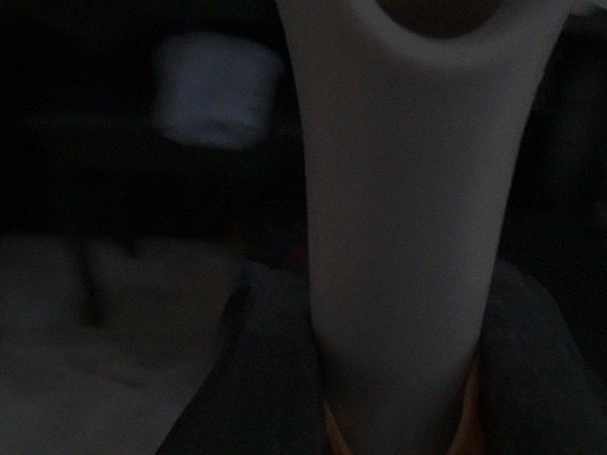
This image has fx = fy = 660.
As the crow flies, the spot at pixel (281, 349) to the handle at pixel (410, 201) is 2 centimeters.
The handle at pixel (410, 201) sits 6 centimeters from the camera.
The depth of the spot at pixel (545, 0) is 6 centimeters.
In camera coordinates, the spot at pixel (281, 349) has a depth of 7 centimeters.
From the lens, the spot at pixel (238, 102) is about 100 centimeters away.
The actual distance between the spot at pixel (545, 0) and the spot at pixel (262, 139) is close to 97 centimeters.
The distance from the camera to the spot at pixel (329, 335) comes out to 8 centimeters.
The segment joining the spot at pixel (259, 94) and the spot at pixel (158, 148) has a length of 18 centimeters.
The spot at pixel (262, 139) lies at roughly 102 centimeters from the camera.
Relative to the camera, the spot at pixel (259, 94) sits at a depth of 103 centimeters.
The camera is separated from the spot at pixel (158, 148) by 104 centimeters.
